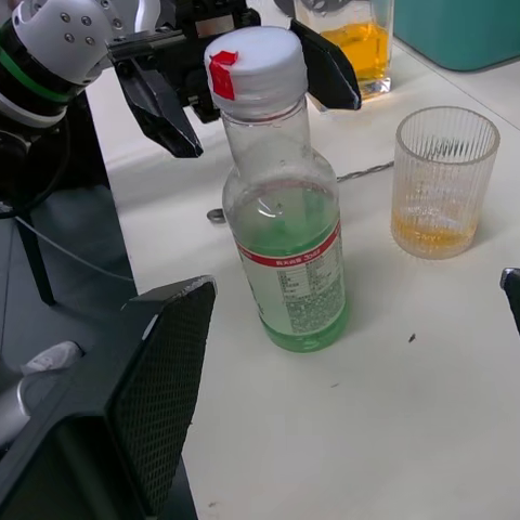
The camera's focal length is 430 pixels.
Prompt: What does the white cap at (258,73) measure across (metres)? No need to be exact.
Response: 0.04 m

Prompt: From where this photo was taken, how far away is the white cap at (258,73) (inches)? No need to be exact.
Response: 6 in

